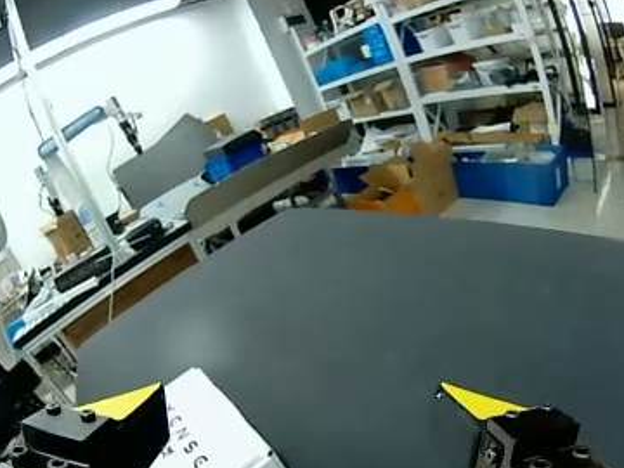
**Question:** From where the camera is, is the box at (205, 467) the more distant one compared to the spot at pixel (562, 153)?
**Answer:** No.

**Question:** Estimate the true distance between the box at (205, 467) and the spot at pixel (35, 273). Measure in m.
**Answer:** 2.449 meters.

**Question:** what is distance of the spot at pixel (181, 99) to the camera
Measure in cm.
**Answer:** 338.7 centimeters.

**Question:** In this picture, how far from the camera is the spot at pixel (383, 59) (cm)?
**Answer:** 294.5 centimeters.

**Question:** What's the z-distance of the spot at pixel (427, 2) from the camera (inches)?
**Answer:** 87.6 inches.

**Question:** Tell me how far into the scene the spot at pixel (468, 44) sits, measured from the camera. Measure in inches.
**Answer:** 86.7 inches.

